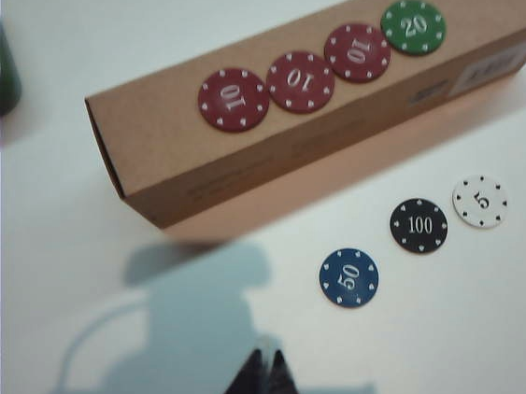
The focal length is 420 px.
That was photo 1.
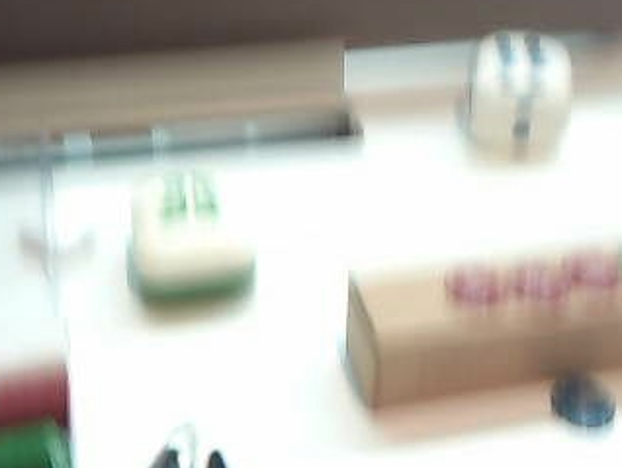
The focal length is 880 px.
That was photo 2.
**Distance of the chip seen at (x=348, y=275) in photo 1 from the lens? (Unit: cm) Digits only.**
27.7

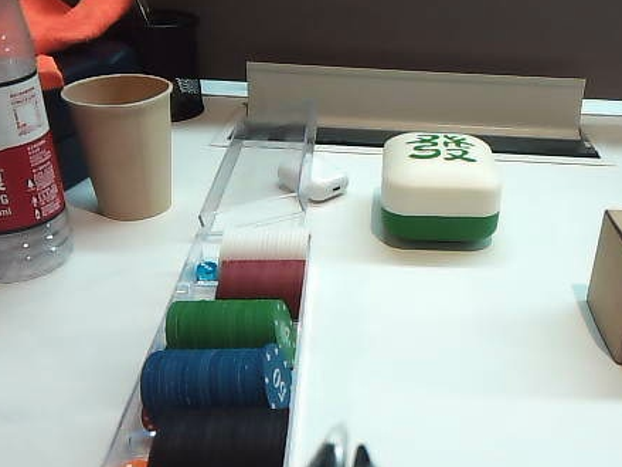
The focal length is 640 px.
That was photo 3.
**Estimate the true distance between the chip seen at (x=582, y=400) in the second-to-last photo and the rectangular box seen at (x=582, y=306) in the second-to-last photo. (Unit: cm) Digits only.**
6.4

